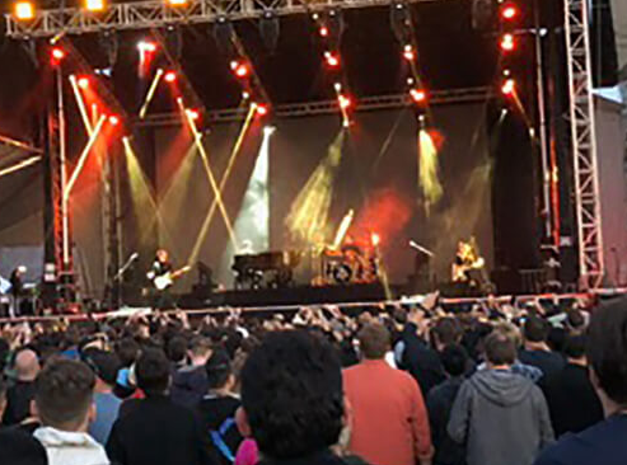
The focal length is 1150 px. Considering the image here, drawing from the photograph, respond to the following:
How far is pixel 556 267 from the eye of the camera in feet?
69.6

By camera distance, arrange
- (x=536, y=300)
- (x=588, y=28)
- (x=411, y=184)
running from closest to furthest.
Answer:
(x=536, y=300), (x=588, y=28), (x=411, y=184)

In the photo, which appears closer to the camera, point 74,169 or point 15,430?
point 15,430

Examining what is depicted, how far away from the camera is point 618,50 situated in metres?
18.4

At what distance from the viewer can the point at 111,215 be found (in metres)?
26.1

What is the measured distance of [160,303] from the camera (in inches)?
929

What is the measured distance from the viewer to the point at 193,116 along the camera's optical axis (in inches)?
1071

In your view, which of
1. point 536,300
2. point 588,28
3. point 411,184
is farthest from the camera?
point 411,184

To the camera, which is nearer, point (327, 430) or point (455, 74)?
point (327, 430)

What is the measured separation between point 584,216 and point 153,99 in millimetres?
11669

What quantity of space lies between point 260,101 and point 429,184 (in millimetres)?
4423

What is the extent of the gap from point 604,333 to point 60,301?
2021 cm

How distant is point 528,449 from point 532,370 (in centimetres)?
63

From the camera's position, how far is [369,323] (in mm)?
5906

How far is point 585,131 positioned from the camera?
18573mm

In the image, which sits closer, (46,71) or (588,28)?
(588,28)

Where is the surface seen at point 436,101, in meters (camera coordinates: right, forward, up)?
(2.83, 26.84, 3.04)

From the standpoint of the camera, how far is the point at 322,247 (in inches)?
1041

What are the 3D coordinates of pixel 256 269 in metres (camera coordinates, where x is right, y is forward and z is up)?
(-1.18, 23.37, -0.77)

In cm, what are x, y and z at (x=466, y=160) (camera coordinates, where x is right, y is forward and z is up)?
(352, 2699, 166)

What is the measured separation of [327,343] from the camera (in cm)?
252

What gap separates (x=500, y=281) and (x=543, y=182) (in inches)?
85.3

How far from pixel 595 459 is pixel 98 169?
931 inches
